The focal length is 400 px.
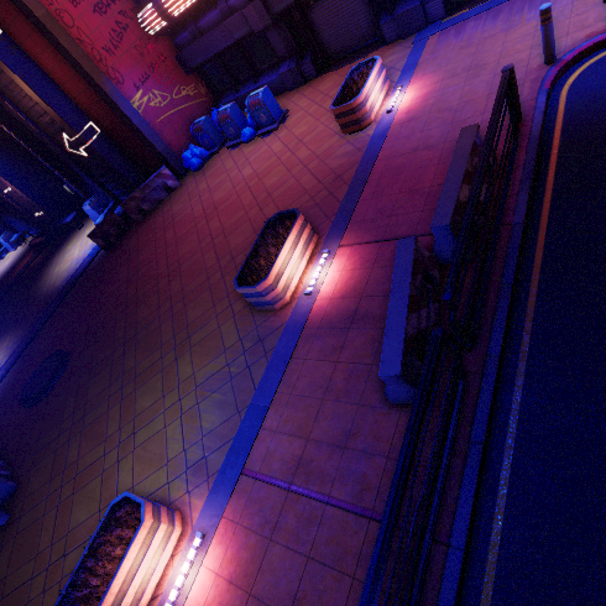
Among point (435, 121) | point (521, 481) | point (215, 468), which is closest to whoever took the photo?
point (521, 481)

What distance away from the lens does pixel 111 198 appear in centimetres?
1984

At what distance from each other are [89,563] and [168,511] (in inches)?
48.5

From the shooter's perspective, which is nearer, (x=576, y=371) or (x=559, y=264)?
(x=576, y=371)

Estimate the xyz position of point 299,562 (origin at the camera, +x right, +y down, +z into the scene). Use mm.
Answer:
(-36, 3442, 4948)

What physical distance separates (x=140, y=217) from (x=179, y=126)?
4.21 metres

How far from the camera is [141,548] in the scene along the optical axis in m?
5.72

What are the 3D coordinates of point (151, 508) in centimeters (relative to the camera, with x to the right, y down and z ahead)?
(-234, 321, 600)

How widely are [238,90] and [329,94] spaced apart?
581cm

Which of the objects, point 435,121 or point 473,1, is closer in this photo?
point 435,121

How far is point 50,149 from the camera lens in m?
19.9

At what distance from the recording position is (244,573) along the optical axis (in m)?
5.27

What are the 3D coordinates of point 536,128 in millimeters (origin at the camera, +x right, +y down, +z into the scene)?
(4447, -3282, 7622)

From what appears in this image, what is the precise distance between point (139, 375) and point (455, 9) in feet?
46.7

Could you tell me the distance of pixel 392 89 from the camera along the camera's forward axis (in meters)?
11.9

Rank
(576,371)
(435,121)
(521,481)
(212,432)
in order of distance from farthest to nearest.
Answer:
(435,121) > (212,432) > (576,371) > (521,481)

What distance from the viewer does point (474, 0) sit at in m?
12.5

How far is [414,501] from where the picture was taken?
4637 millimetres

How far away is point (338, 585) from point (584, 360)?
13.6ft

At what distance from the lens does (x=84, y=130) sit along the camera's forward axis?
55.8ft

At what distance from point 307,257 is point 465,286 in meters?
3.71

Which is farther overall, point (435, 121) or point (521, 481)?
point (435, 121)

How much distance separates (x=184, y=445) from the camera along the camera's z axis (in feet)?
24.7
